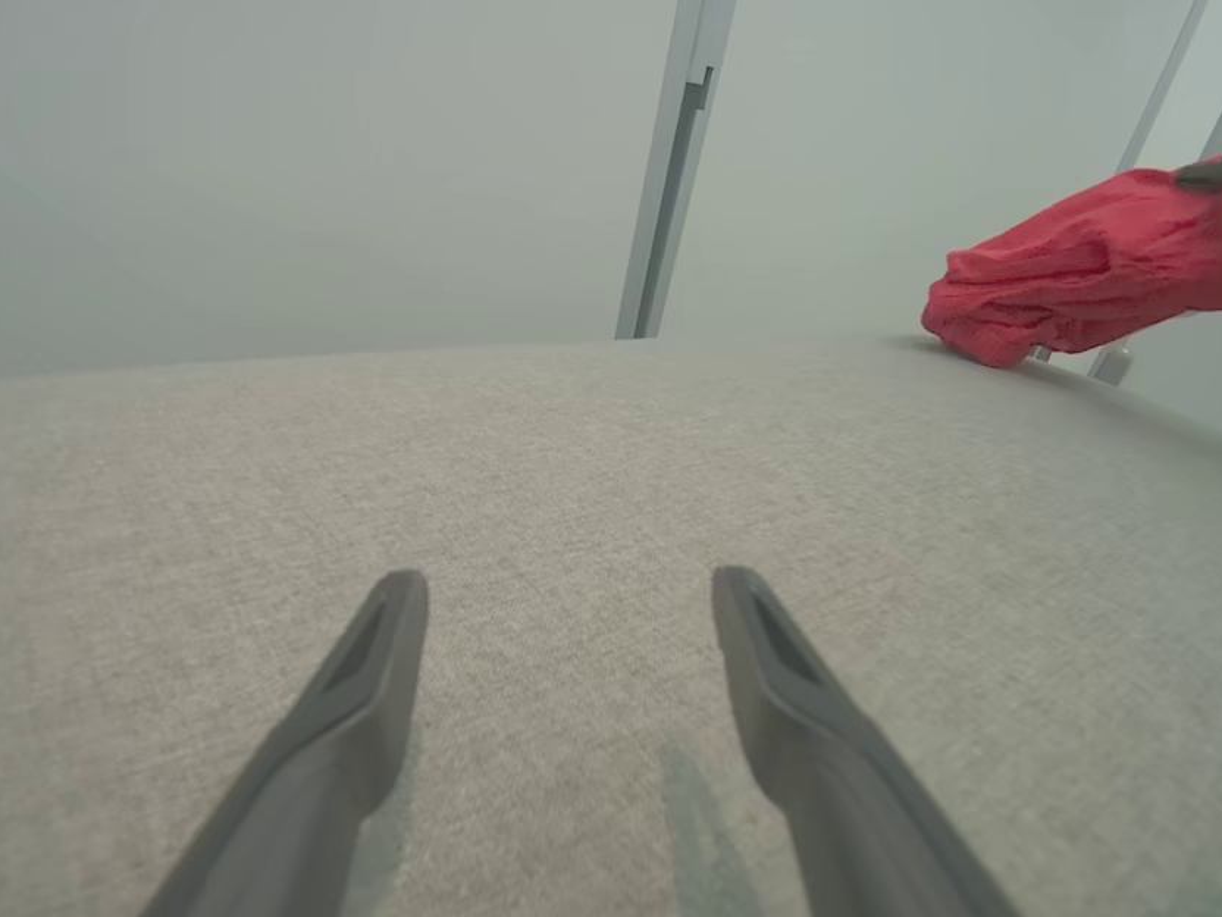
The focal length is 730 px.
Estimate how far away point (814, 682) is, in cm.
8.2
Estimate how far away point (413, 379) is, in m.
0.260
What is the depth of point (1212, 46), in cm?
107.6
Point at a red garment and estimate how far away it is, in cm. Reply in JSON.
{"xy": [1127, 257], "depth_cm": 34.9}
